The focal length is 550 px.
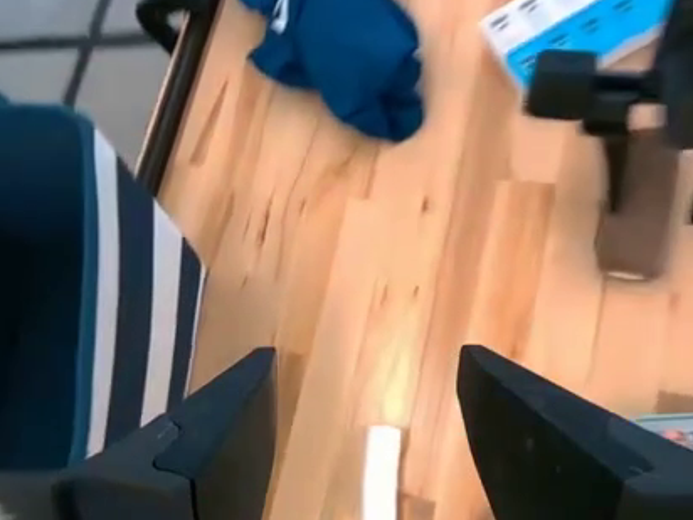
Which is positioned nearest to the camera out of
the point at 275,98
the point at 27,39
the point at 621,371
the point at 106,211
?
the point at 106,211

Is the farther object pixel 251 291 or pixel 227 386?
pixel 251 291

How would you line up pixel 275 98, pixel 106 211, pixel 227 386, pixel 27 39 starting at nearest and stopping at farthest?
pixel 227 386 → pixel 106 211 → pixel 275 98 → pixel 27 39

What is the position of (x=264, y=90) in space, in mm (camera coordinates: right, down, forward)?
(-89, -184, 593)

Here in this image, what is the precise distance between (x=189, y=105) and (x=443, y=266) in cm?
36.1

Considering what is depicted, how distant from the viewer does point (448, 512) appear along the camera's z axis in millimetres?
403

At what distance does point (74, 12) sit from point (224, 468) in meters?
2.92

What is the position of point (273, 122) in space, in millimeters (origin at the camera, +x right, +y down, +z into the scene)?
(-78, -145, 574)

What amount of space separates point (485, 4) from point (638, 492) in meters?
0.55

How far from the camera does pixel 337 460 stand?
443 millimetres

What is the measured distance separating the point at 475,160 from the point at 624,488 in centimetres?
44.6

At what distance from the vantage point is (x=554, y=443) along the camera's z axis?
0.235ft

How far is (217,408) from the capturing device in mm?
76

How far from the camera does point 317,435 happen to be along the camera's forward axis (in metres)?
0.46

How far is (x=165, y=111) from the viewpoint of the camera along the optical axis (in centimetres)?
62.0

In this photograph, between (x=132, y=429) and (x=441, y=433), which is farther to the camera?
(x=441, y=433)

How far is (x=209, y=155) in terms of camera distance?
59.2 centimetres

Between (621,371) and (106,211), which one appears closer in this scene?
(106,211)

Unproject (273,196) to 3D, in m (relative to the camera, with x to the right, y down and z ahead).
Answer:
(-0.074, -0.064, 0.546)

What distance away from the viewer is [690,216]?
380 mm

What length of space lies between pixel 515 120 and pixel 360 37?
0.500 ft

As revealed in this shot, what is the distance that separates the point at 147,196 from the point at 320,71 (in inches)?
8.37

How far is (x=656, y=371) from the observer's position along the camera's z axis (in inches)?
15.18
